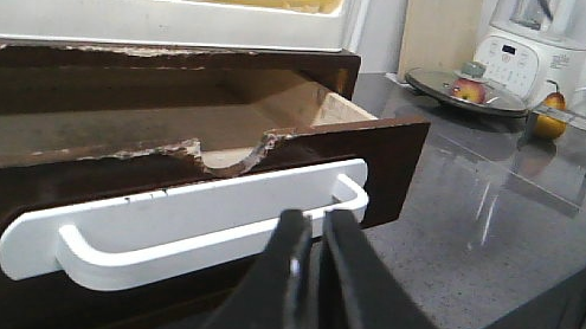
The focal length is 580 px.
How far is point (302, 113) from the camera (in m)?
0.491
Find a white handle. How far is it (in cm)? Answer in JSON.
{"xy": [60, 232], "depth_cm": 23.8}
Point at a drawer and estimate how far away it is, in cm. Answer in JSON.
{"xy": [52, 129], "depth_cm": 40.3}
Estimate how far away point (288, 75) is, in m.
0.503
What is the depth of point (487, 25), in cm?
148.3
